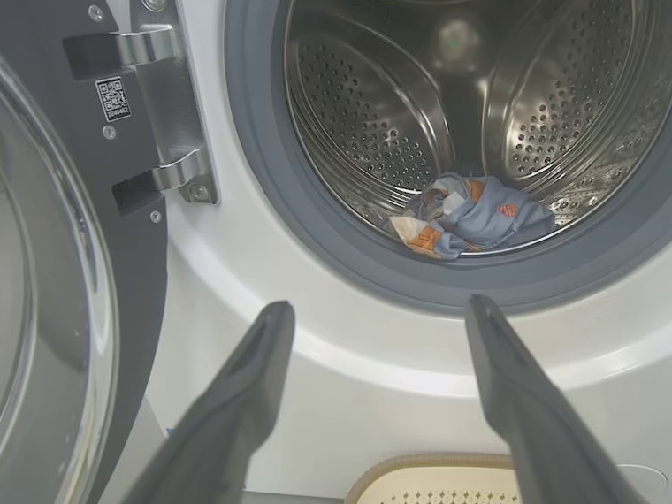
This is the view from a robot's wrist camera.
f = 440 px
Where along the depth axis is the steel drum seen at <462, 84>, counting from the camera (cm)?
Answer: 53.1 centimeters
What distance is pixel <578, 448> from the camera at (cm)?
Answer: 5.9 centimeters
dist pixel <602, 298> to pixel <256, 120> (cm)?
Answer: 28.3 centimeters
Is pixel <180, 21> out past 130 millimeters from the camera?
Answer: Yep
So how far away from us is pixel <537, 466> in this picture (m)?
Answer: 0.062 meters
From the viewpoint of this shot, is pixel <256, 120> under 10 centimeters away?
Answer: Nope
